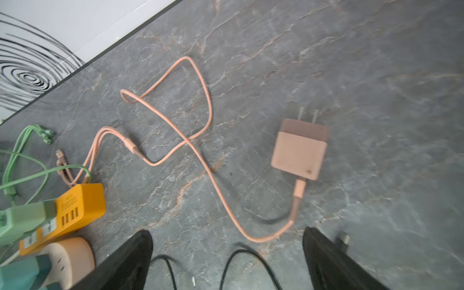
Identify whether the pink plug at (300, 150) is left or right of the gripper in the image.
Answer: From what I can see, right.
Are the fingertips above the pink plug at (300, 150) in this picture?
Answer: No.
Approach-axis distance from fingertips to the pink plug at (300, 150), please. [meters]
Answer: 0.063 m in the pointing direction.
